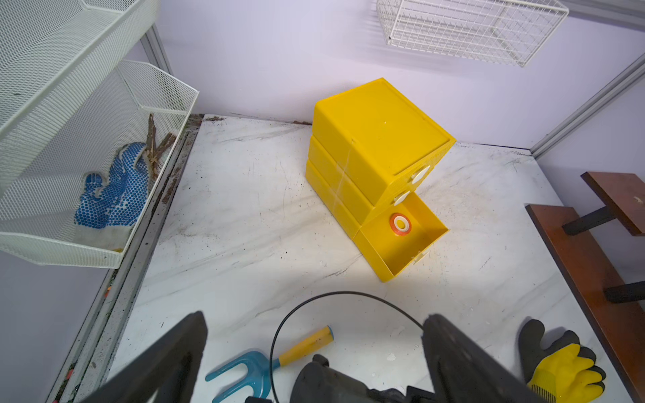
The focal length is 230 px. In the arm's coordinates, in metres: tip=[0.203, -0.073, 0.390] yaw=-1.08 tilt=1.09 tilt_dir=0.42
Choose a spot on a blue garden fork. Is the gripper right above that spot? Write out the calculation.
Blue garden fork: at (256, 361)
Spot straight below the gripper: (287, 359)
Error right in the image ≈ -0.052 m
Error up in the image ≈ -0.004 m
Image right, in the arm's axes = (cos(yaw), sin(yaw)) = (cos(-1.08), sin(-1.08)) = (0.471, -0.882)
Image up, in the arm's axes = (-sin(yaw), cos(yaw)) = (0.882, 0.471)
Move = error right · image right + error up · image up = -0.052 · (0.471, -0.882) + (-0.004) · (0.882, 0.471) = (-0.028, 0.044) m
Goal = tip + move = (0.203, -0.073) + (-0.028, 0.044) = (0.175, -0.029) m
Length of the move = √((-0.028)² + 0.044²) = 0.052 m
Lined up (within 0.02 m)? 0.052 ≥ 0.02, so no
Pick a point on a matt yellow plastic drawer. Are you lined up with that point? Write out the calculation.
Matt yellow plastic drawer: at (379, 136)
Spot straight below the gripper: (287, 359)
Error right in the image ≈ 0.133 m
Error up in the image ≈ 0.303 m
Image right, in the arm's axes = (cos(yaw), sin(yaw)) = (cos(-1.08), sin(-1.08)) = (0.471, -0.882)
Image up, in the arm's axes = (-sin(yaw), cos(yaw)) = (0.882, 0.471)
Move = error right · image right + error up · image up = 0.133 · (0.471, -0.882) + 0.303 · (0.882, 0.471) = (0.330, 0.025) m
Goal = tip + move = (0.203, -0.073) + (0.330, 0.025) = (0.533, -0.048) m
Length of the move = √(0.330² + 0.025²) = 0.331 m
Lined up (within 0.02 m)? 0.331 ≥ 0.02, so no
